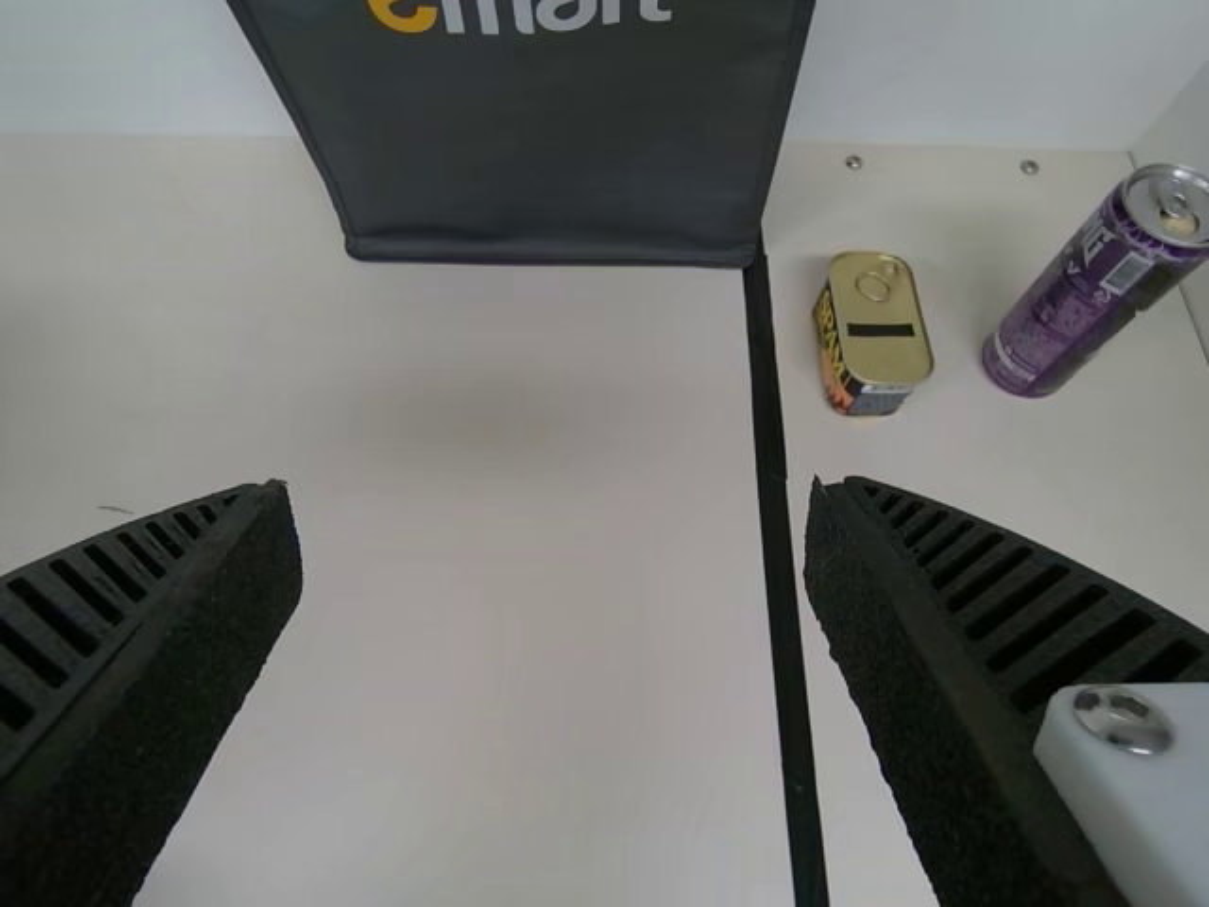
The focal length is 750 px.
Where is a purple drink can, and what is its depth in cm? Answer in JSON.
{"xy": [1143, 240], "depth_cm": 36.8}
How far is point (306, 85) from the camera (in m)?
0.41
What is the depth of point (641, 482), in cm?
46.9
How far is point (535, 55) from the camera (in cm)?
39.0
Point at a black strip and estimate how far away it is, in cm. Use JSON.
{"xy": [762, 341], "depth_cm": 51.5}
